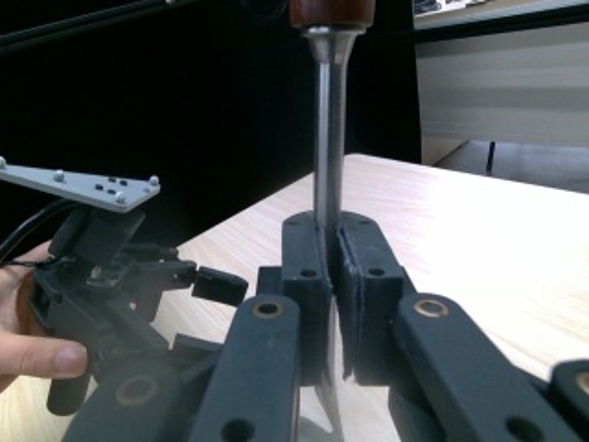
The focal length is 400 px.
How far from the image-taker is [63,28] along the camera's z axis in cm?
105.5

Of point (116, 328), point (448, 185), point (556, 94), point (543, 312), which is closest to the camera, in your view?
point (116, 328)

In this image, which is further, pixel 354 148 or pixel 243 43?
pixel 354 148

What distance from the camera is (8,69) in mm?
1006

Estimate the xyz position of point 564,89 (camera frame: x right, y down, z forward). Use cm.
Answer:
(89.6, -43.7, 132.5)

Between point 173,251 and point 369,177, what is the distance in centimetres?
37.2

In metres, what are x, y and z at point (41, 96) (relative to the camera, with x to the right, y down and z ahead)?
(-0.682, -0.335, 1.066)

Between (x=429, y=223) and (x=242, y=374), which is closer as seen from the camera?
(x=242, y=374)

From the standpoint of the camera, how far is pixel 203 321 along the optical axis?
1.361 feet

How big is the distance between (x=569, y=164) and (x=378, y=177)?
1563 mm

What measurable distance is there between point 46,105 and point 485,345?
1.282 metres

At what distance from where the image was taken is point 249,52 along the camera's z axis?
1.437 m

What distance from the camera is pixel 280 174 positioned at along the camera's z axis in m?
1.633

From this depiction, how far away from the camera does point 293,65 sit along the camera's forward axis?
1.551 m

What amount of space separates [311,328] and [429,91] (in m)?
1.835

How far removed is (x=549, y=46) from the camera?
130.1 centimetres

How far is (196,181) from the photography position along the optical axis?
1416mm

